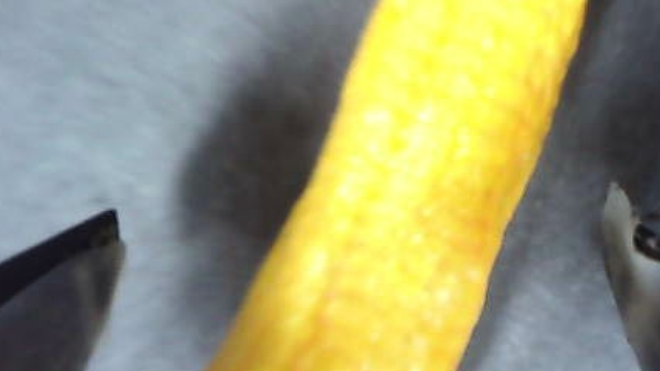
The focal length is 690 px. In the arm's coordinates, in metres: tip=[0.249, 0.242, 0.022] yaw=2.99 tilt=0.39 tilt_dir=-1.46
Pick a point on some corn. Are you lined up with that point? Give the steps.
Corn: at (356, 320)
Spot straight below the gripper: (370, 230)
Offset right in the image ≈ 0.000 m
Offset up in the image ≈ -0.009 m
Image right, in the arm's axes = (cos(yaw), sin(yaw)) = (cos(2.99), sin(2.99)) = (-0.989, 0.151)
Image up, in the arm's axes = (-sin(yaw), cos(yaw)) = (-0.151, -0.989)
Move = offset right * image right + offset up * image up = 0.000 * (-0.989, 0.151) + (-0.009) * (-0.151, -0.989) = (0.001, 0.009) m
Goal = tip + move = (0.249, 0.242) + (0.001, 0.009) = (0.250, 0.251) m
Length of the move = sqrt(0.001^2 + 0.009^2) = 0.009 m
Lined up (within 0.02 m)? 0.009 < 0.02, so yes
